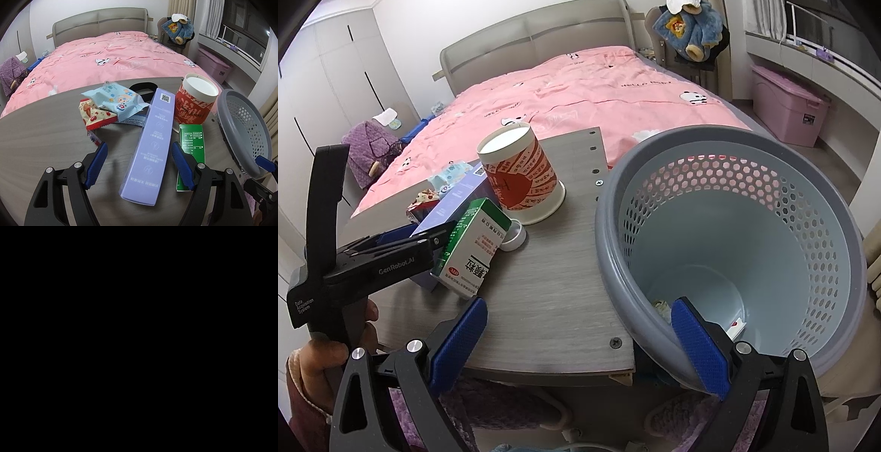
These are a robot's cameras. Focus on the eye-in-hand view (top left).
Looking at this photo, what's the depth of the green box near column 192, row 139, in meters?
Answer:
Around 0.11 meters
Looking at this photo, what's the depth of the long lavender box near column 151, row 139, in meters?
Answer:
Around 0.11 meters
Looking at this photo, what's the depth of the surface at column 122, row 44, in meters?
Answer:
Around 0.79 meters
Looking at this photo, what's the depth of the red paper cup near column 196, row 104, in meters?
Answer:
Around 0.12 meters
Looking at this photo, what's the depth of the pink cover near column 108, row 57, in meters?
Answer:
Around 0.51 meters
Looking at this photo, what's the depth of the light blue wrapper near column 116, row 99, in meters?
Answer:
Around 0.16 meters
